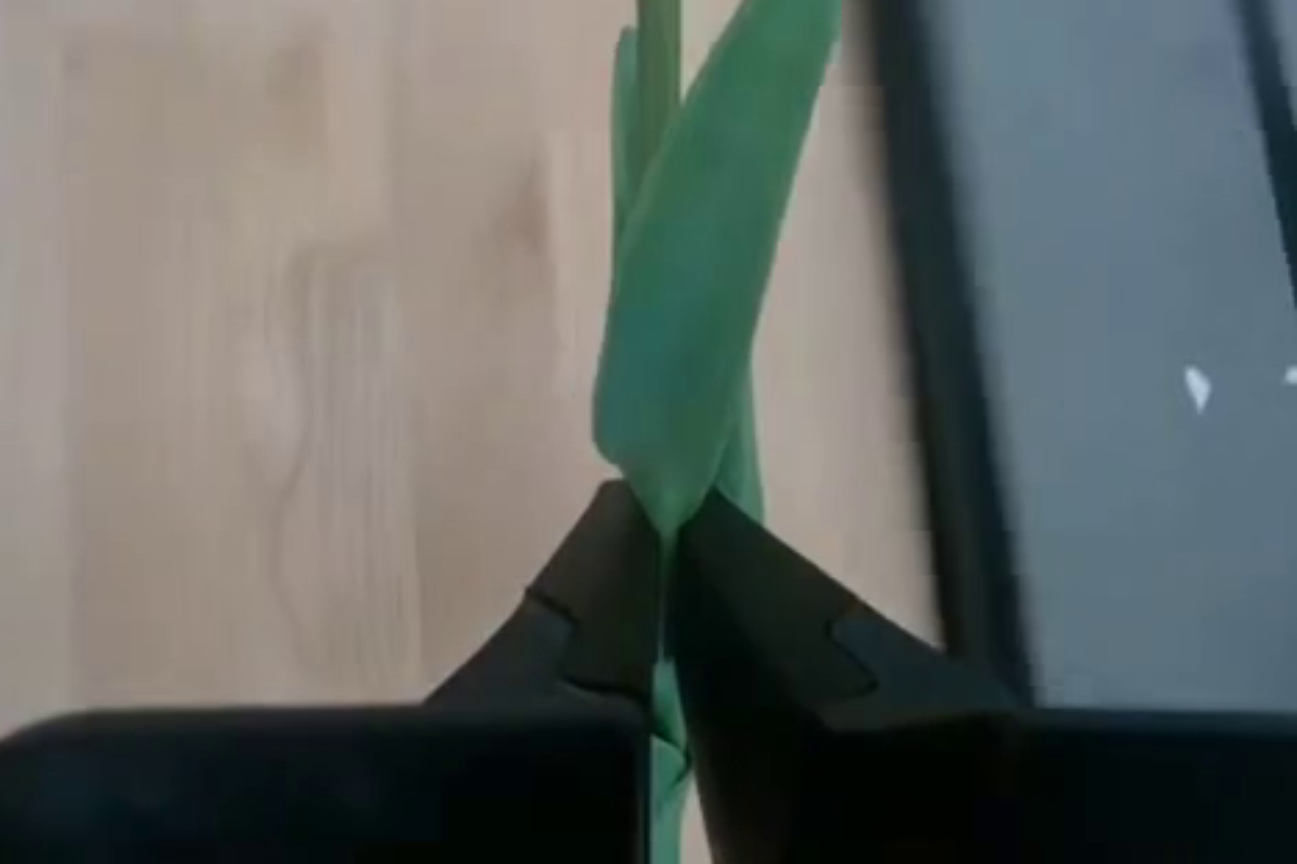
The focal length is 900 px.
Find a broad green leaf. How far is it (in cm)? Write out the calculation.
Location: (715, 195)
Edges: (640, 189), (782, 214)
Apparent size = sqrt((782 - 640)^2 + (214 - 189)^2) = 144 px
Real size: about 1.5 cm
Depth = focal length * real size / apparent size = 900 * 1.5 / 144 = 9.4 cm
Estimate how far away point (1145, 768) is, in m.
0.035
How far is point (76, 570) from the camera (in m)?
0.233
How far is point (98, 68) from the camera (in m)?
0.252
